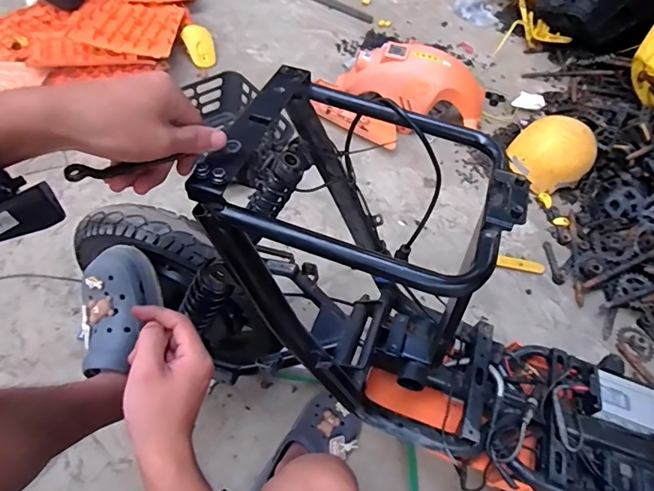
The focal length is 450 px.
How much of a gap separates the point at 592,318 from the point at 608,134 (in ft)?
1.887

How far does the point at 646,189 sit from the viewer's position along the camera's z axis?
1183 millimetres

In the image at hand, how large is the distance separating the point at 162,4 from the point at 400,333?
1406mm

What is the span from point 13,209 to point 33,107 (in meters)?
0.069

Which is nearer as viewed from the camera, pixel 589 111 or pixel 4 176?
pixel 4 176

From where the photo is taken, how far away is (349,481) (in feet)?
1.397

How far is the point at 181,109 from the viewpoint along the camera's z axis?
1.155 ft

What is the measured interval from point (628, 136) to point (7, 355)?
162.5 centimetres

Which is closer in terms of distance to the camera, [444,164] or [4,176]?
[4,176]

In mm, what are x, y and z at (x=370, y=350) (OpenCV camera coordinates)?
(64, 152, 652)

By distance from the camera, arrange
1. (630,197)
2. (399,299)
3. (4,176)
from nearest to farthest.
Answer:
(4,176), (399,299), (630,197)

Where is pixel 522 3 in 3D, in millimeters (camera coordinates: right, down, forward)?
(760, -940, 1739)

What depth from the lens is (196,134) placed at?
0.358 m

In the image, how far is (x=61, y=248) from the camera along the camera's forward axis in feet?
3.460

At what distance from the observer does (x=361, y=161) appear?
126.4cm

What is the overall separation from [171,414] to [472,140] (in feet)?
1.281

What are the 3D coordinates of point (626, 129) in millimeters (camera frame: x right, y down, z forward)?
(856, -331, 1276)

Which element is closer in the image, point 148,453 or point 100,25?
point 148,453

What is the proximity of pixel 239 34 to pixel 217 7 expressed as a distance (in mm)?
157

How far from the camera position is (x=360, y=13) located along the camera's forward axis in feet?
5.544

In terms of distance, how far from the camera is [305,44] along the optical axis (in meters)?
1.548

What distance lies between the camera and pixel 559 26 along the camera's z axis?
5.017 feet

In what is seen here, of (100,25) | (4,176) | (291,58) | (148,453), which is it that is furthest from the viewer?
(291,58)
